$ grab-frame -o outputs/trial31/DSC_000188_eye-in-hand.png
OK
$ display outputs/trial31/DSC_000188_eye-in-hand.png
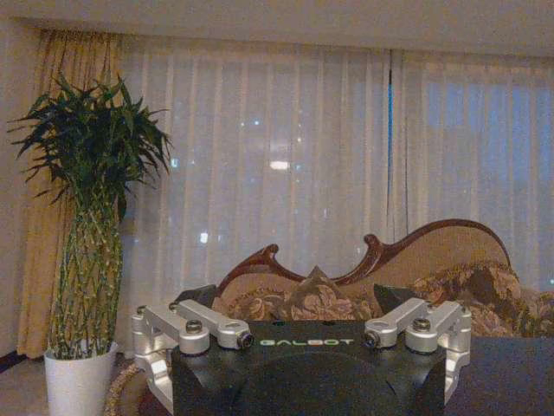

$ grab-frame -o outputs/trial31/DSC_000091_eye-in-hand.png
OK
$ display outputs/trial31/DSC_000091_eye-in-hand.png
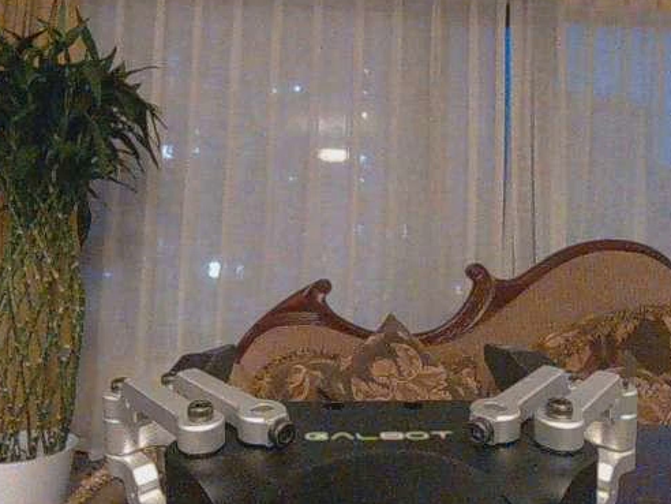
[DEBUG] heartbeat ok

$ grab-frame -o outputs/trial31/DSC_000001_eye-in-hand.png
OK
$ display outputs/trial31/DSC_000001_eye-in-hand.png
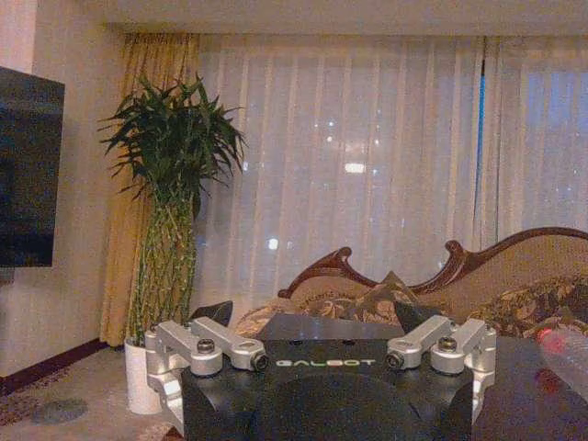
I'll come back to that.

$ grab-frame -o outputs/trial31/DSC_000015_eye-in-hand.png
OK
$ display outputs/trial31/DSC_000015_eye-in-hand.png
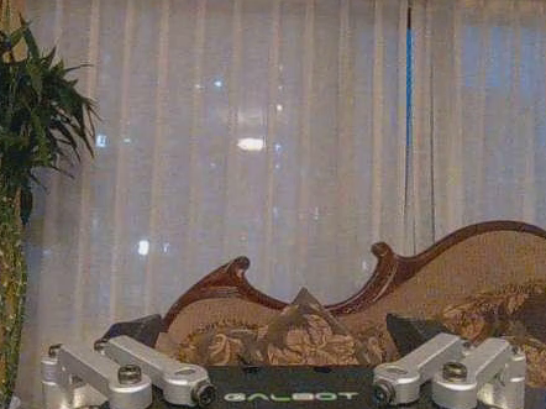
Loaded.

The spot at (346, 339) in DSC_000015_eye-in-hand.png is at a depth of 1.62m.
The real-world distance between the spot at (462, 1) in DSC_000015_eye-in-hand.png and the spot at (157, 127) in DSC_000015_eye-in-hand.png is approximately 1.81m.
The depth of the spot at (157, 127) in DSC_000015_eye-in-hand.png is 2.54m.
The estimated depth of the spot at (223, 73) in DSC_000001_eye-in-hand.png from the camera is 2.71m.
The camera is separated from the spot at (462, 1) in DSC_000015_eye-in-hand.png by 2.74m.
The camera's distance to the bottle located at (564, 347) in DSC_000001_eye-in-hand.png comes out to 0.47m.
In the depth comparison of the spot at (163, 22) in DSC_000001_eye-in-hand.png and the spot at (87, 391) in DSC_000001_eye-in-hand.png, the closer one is the spot at (87, 391) in DSC_000001_eye-in-hand.png.
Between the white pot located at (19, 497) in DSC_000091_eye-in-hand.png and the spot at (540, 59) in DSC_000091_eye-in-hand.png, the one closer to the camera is the white pot located at (19, 497) in DSC_000091_eye-in-hand.png.
